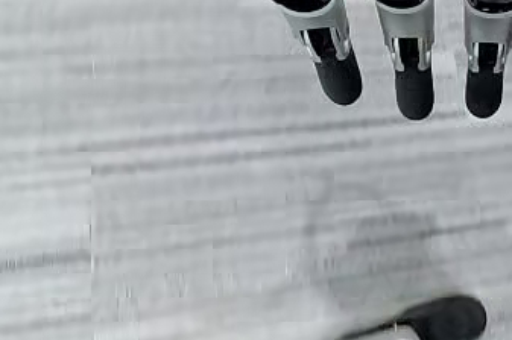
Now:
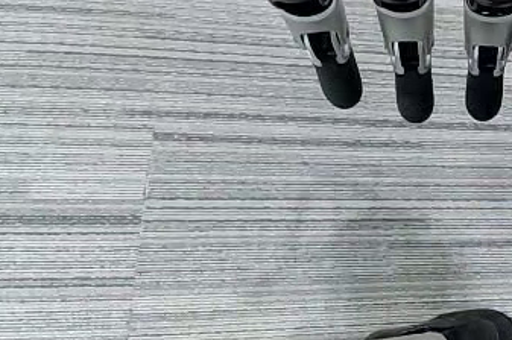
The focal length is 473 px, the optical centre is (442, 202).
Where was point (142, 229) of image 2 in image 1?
[93, 265]
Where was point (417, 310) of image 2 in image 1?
[385, 305]
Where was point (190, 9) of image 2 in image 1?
[115, 37]
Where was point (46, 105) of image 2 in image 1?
out of view
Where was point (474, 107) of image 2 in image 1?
on the gripper
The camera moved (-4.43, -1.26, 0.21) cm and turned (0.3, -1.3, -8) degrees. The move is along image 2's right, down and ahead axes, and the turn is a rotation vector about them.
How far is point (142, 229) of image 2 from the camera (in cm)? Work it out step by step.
Same point in image 1: (93, 265)
Lens distortion: small
Corrected for the turn = (93, 265) rotated by (-0.3, 1.3, 8) degrees = (104, 219)
Parallax in x = 104 - 142 = -38 px
Pixels from centre = 104 - 442 = -338 px
Depth = (focal length * move right - pixels from centre * move ahead) / parallax = (473 * (-4.43) - (-338) * 0.21) / (-38) = (-2095.39 - (-70.98)) / (-38) = -2024.41 / (-38) = 53.3 cm
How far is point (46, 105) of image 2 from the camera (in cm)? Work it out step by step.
Same point in image 1: out of view, so can't triangulate
Depth: about 54.9 cm
